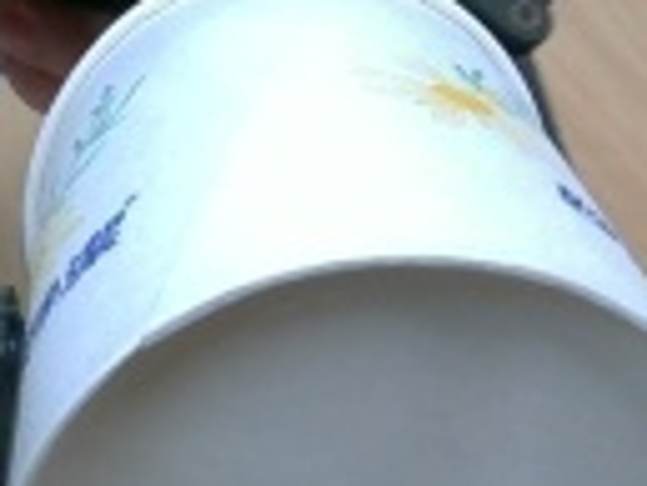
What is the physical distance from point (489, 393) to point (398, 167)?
17 millimetres

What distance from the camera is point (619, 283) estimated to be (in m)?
0.074

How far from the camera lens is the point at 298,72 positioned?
0.093 meters

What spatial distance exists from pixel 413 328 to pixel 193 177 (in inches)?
0.85

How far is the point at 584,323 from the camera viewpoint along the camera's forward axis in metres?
0.072

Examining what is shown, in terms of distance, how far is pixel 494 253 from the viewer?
0.070 meters

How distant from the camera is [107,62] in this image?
0.391ft

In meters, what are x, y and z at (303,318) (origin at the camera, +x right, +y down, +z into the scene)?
(-0.001, 0.005, 0.070)

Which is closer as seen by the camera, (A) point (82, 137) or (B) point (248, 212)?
(B) point (248, 212)

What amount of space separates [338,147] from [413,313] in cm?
1.6

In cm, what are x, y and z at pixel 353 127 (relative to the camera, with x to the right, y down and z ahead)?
(0.2, -0.9, 8.3)

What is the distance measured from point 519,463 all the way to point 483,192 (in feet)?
0.062

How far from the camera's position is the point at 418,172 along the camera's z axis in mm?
78

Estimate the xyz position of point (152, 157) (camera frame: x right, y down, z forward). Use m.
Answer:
(-0.014, -0.007, 0.088)

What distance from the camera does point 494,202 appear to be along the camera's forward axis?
7.6cm

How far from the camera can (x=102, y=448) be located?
7.1cm

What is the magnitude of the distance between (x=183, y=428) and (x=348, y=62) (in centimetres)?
3.8

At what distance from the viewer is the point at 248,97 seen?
0.295ft

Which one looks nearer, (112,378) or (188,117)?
(112,378)

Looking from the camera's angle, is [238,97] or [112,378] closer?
[112,378]

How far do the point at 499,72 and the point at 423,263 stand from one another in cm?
5.3
